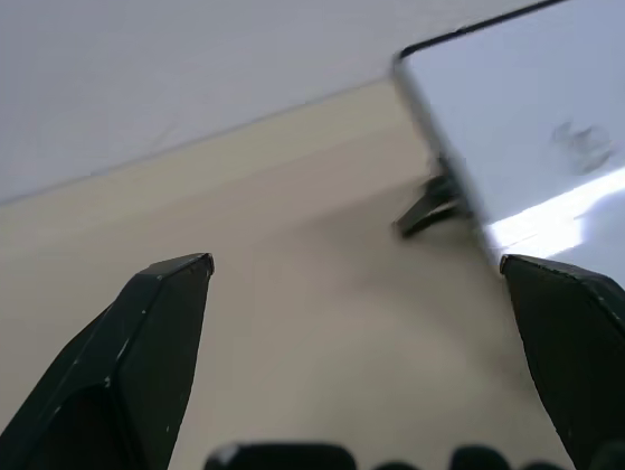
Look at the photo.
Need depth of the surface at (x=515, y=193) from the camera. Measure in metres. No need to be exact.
about 0.20 metres
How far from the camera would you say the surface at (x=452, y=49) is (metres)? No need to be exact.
about 0.23 metres
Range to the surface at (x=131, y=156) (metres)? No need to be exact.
about 0.53 metres
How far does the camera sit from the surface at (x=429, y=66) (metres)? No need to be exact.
about 0.23 metres
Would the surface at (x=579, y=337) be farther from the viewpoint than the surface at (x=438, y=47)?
no
